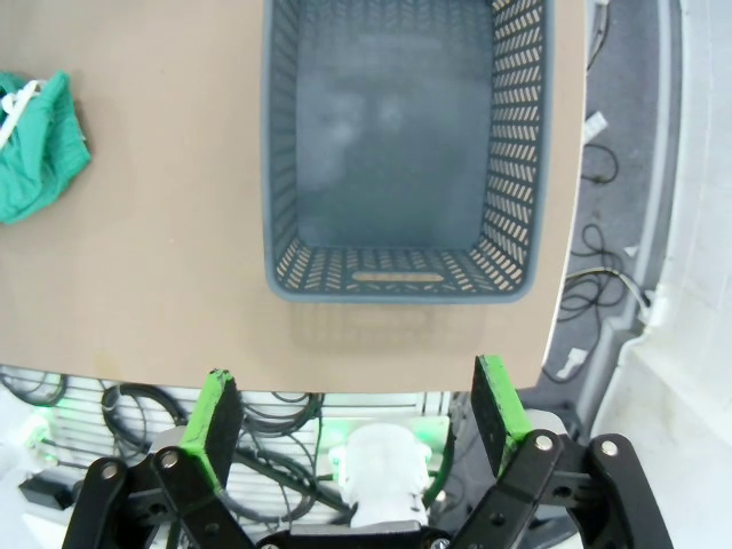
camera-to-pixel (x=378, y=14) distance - 0.373m
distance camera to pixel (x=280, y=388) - 0.497m
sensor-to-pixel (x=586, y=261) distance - 1.476m
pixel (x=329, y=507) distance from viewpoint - 0.733m
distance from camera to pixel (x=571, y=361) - 1.618m
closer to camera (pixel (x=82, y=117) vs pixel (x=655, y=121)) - Pixel (x=82, y=117)
